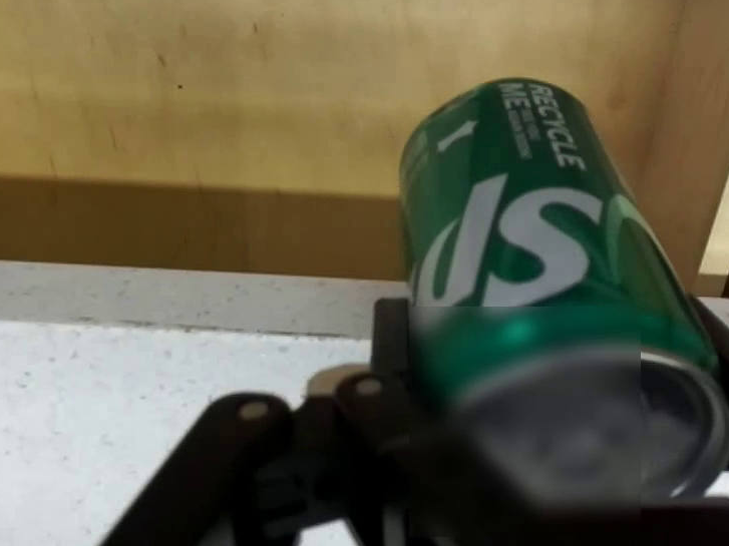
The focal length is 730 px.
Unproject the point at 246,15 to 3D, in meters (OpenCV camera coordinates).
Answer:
(-0.054, -0.118, 0.336)

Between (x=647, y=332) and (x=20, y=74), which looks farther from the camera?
(x=20, y=74)

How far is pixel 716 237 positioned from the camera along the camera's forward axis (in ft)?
0.92

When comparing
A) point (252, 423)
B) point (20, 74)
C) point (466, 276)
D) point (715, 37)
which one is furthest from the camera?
point (20, 74)

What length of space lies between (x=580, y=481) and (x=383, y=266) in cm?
27.2

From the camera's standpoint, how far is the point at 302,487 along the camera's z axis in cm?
11.7

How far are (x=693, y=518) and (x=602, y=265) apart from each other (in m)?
0.05

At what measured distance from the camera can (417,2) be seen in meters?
0.33

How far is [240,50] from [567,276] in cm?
25.6

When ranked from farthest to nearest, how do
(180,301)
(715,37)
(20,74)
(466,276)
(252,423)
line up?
(20,74), (715,37), (180,301), (466,276), (252,423)

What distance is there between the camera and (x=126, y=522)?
94mm

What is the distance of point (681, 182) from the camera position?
0.31 metres

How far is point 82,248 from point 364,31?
7.76 inches

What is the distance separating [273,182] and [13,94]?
13.1cm

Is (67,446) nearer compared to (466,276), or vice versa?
(466,276)

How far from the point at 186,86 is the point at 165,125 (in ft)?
0.08

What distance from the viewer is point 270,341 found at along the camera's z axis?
24.1cm

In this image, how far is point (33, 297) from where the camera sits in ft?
0.84

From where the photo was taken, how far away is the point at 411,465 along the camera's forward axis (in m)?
0.09

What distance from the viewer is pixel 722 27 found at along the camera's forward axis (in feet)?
0.91

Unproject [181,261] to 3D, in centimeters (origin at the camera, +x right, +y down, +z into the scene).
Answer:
(-10.0, -0.6, 41.0)

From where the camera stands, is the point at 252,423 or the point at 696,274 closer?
the point at 252,423

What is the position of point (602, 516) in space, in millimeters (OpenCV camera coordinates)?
(30, 31, 91)
